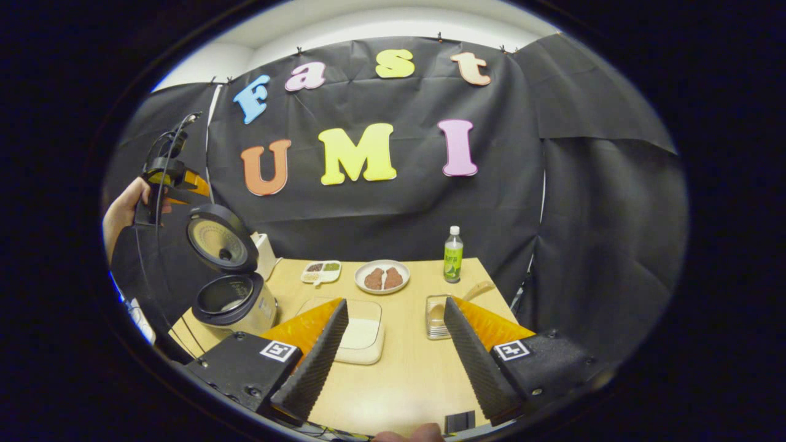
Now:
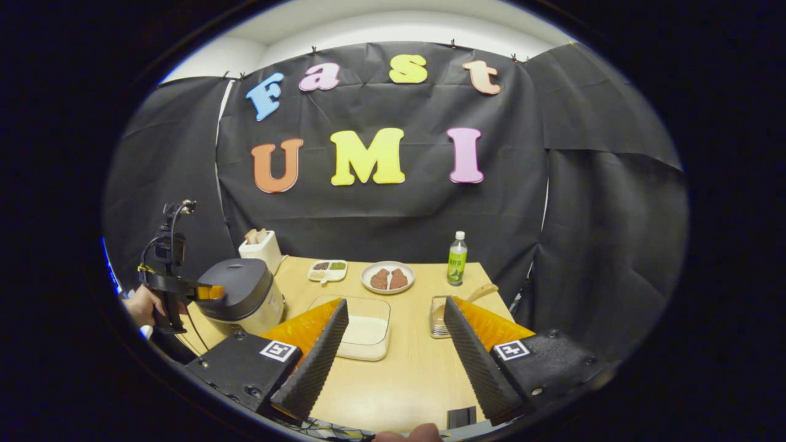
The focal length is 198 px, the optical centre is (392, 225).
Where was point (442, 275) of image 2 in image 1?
[438, 273]
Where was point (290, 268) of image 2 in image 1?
[283, 271]
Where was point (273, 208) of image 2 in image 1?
[265, 211]
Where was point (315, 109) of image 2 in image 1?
[302, 109]
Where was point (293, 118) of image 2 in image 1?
[281, 119]
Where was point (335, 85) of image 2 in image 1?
[321, 83]
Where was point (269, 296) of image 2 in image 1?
[259, 301]
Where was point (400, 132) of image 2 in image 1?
[389, 128]
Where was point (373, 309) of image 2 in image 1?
[366, 310]
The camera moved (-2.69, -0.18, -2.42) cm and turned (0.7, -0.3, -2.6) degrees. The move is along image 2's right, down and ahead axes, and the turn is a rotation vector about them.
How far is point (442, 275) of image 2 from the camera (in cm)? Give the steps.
Same point in image 1: (438, 273)
Lens distortion: too large to triangulate
Depth ≈ 73.8 cm
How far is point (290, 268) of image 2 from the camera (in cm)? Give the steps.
Same point in image 1: (283, 271)
Lens distortion: too large to triangulate
Depth ≈ 77.5 cm
